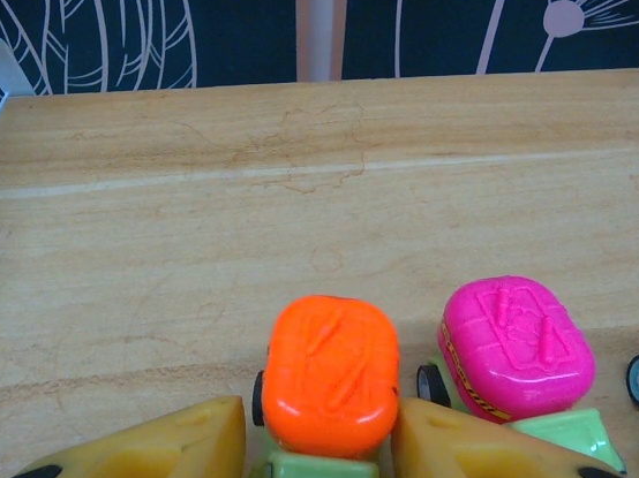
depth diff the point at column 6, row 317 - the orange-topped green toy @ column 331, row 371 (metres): 0.04
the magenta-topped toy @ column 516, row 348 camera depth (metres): 0.09
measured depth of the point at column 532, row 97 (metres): 0.19
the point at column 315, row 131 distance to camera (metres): 0.18
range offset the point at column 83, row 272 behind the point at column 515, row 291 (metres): 0.04
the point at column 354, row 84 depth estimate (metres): 0.19
